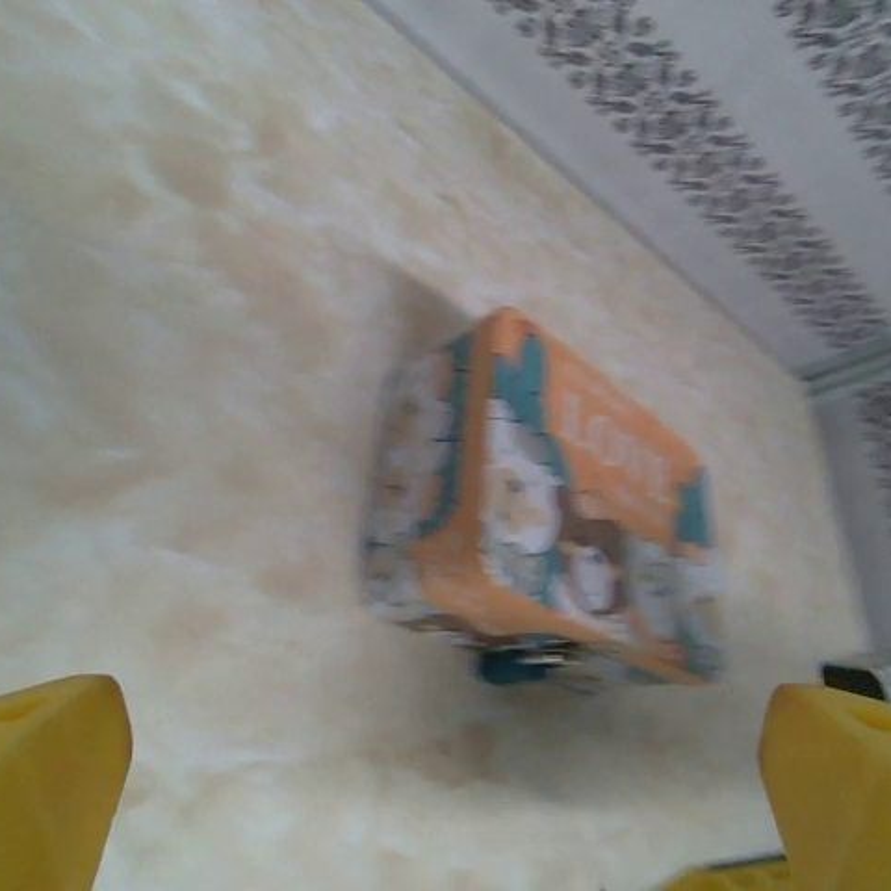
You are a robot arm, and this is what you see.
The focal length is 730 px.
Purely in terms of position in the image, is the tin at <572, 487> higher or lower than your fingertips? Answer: The tin at <572, 487> is higher in the image.
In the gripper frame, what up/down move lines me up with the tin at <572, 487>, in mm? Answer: Shift 76 millimeters down.
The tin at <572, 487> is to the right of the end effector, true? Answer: Yep
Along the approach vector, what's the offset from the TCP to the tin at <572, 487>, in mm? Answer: Looks like 200 millimeters.
